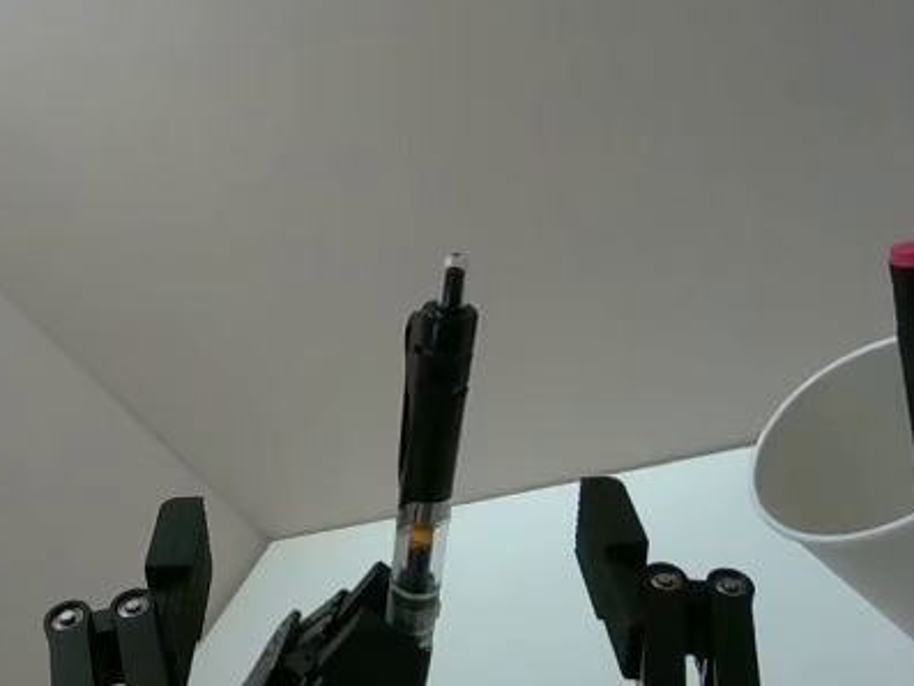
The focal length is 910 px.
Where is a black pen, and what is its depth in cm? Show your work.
Location: (440, 328)
Edge pixels: (401, 444), (456, 452)
Size in the image = √((456 − 401)² + (452 − 444)²) = 56 px
Actual size ≈ 1.2 cm
Distance = focal length × actual size / size in the image = 910 × 1.2 / 56 = 19.5 cm
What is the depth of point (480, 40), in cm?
42.4
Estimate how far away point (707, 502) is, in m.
0.501
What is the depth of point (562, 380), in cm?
56.9
